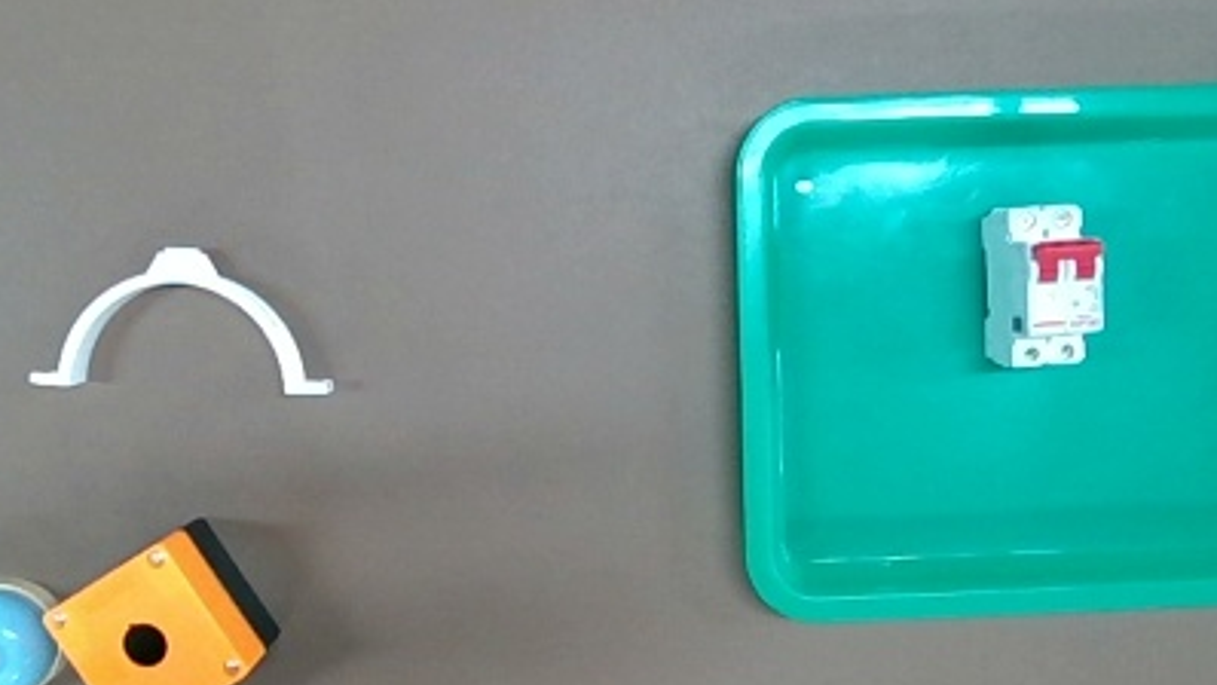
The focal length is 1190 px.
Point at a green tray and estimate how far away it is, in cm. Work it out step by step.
Pixel: (1203, 466)
Opposite edges: (1065, 93), (1082, 610)
Size in the image = √((1082 - 1065)² + (610 - 93)²) = 517 px
Actual size ≈ 26.0 cm
Distance from the camera = focal length × actual size / size in the image = 1190 × 26.0 / 517 = 59.8 cm
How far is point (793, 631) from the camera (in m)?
0.64
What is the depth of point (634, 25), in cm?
59.4
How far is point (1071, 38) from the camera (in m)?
0.60
